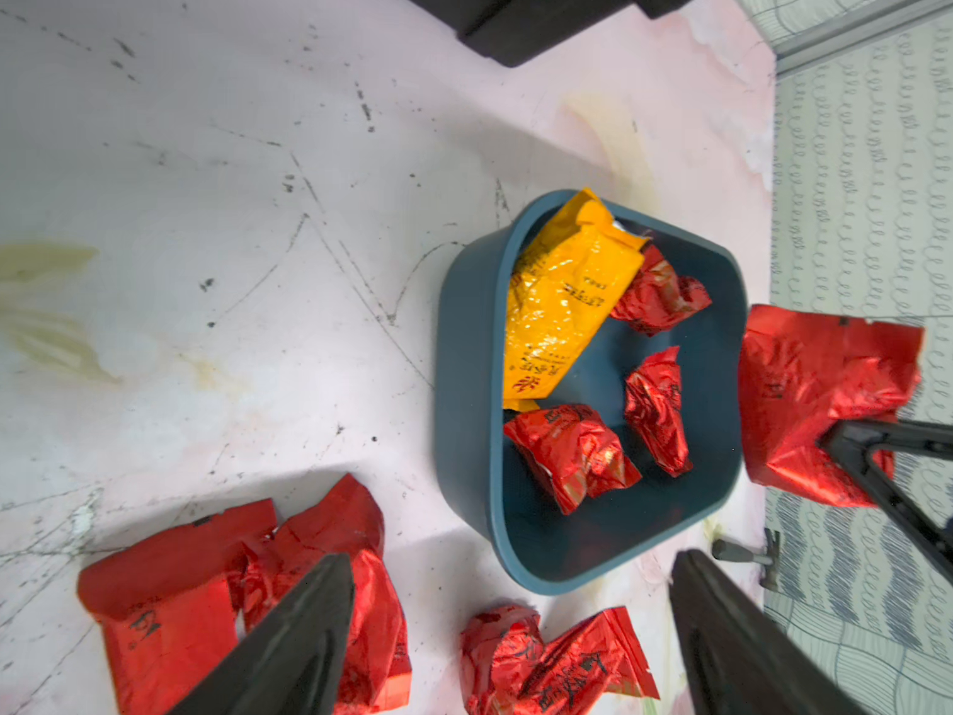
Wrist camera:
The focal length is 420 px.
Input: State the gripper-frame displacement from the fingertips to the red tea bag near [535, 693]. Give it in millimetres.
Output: right 14, down 200, forward 71
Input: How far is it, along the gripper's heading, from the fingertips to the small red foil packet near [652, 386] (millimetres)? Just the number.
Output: 190
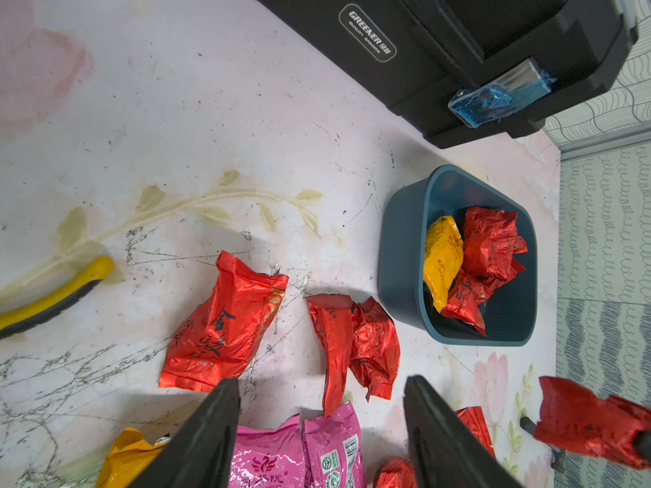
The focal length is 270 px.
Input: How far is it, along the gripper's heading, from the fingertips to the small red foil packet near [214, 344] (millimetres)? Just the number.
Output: 65
